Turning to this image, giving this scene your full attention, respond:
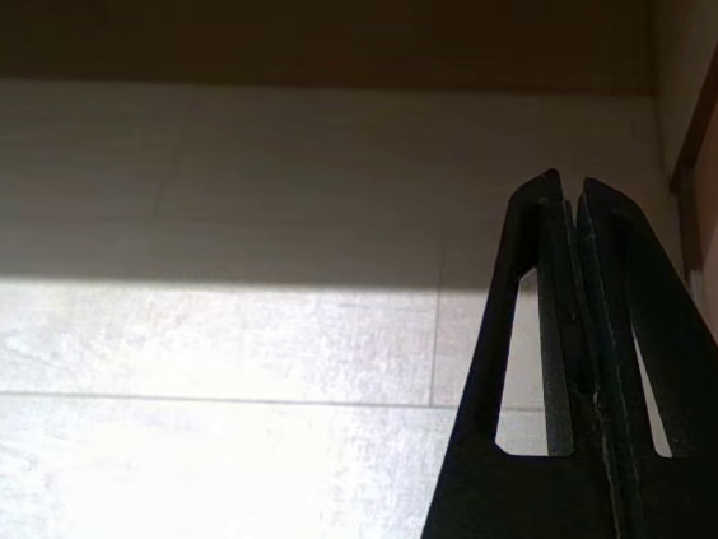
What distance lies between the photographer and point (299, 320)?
844 mm

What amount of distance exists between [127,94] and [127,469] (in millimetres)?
443

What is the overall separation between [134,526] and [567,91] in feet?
2.082

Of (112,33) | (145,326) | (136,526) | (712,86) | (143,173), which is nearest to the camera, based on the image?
(712,86)

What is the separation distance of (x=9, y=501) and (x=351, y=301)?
34.6 cm

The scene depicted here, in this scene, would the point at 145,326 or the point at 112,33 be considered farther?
the point at 112,33

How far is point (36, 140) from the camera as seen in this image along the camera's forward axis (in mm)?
994

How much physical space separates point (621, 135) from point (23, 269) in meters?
0.651

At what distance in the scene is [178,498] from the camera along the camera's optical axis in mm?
777

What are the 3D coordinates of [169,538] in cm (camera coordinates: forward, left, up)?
(76.2, 15.8, -23.1)

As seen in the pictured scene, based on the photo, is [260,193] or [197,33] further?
[197,33]

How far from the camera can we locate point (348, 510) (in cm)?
75.0

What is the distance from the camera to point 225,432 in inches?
31.51

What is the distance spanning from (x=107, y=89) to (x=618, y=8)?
0.624m

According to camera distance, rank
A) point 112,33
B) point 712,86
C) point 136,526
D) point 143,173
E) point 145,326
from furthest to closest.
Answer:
point 112,33 → point 143,173 → point 145,326 → point 136,526 → point 712,86

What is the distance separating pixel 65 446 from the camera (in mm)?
817

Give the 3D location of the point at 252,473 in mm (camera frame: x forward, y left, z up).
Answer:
(778, 91, -182)

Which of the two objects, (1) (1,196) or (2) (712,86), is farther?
(1) (1,196)

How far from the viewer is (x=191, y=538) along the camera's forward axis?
2.492 ft

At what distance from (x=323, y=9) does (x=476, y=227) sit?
37.1 cm

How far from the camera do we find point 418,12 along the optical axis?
102.1cm

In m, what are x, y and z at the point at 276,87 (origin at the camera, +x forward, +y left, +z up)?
(0.990, 0.092, 0.214)

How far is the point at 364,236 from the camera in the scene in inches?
34.59
